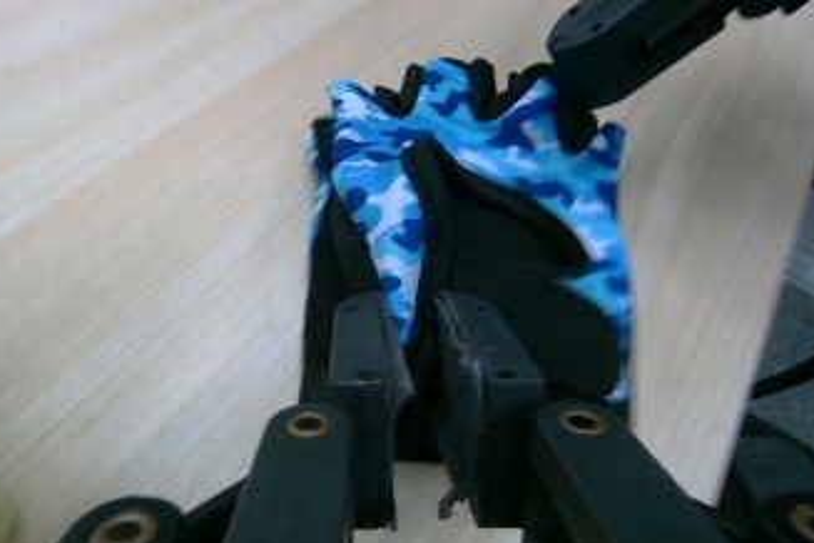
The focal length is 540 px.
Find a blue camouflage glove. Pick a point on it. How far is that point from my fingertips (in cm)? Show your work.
Where the fingertips would meet: at (414, 334), depth ~ 11.4 cm
Blue camouflage glove: at (466, 205), depth ~ 13.3 cm
Forward = object depth - fingertip depth = 13.3 - 11.4 = 1.9 cm
Right of the fingertips ~ 1.5 cm
Down from the fingertips ~ -3.1 cm
Total distance = sqrt(forward**2 + right**2 + down**2) = sqrt(1.9**2 + 1.5**2 + (-3.1)**2) = 3.9 cm
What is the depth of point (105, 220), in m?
0.15
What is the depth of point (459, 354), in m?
0.08
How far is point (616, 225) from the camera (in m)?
0.15
